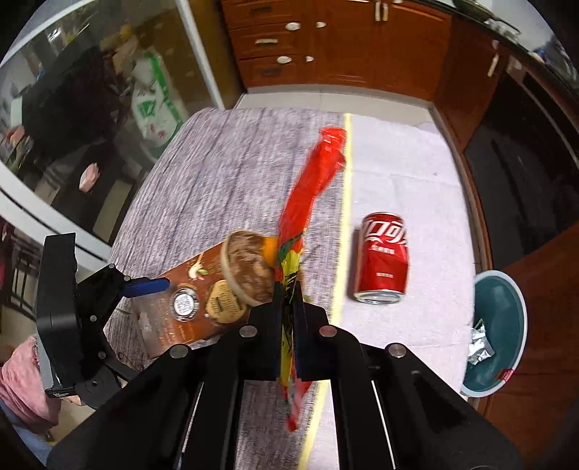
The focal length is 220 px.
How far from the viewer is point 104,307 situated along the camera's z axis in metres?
0.146

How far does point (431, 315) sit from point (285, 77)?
1.416 meters

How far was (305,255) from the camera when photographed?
27.9cm

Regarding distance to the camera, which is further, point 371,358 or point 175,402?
point 371,358

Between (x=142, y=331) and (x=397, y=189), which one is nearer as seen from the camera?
(x=142, y=331)

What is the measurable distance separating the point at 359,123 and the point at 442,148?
6.95 inches

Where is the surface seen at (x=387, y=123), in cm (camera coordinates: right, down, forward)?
(20.2, -21.9, 37.0)

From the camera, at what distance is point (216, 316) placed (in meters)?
0.235

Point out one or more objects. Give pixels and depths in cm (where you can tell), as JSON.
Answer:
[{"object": "teal round bin", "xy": [507, 300]}, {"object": "red cola can", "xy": [384, 257], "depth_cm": 21.5}, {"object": "wrapper", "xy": [311, 195]}]

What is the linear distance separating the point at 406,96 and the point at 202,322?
154.6cm

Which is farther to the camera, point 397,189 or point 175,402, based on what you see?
point 397,189

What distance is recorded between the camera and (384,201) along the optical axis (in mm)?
299

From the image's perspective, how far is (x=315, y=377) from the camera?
0.065 m

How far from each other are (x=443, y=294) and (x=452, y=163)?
0.252 metres

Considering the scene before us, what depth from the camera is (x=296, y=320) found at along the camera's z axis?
0.290ft

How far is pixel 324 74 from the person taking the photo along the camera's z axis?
3.526ft

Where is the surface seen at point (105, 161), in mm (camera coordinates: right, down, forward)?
(-658, -264, 577)

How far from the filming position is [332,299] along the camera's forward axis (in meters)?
0.252
